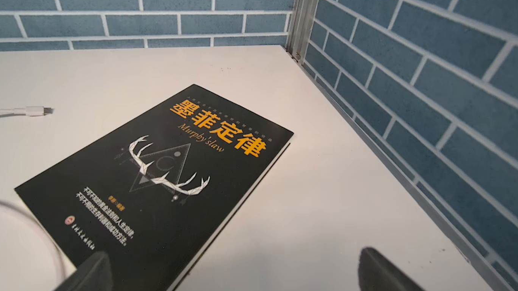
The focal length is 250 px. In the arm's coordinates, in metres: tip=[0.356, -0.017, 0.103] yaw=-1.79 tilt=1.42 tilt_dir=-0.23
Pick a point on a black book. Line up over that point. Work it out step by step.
Black book: at (160, 178)
Spot straight below the gripper: below the picture
Gap right in the picture ≈ -0.055 m
Gap up in the picture ≈ 0.101 m
Picture right, in the arm's axes = (cos(yaw), sin(yaw)) = (cos(-1.79), sin(-1.79)) = (-0.217, -0.976)
Picture up, in the arm's axes = (-sin(yaw), cos(yaw)) = (0.976, -0.217)
Move = gap right * picture right + gap up * picture up = -0.055 * (-0.217, -0.976) + 0.101 * (0.976, -0.217) = (0.111, 0.032) m
Target = tip + move = (0.356, -0.017) + (0.111, 0.032) = (0.467, 0.015) m
Length of the move = sqrt(0.111^2 + 0.032^2) = 0.116 m
Lined up before moving (within 0.02 m)? 0.116 >= 0.02, so no
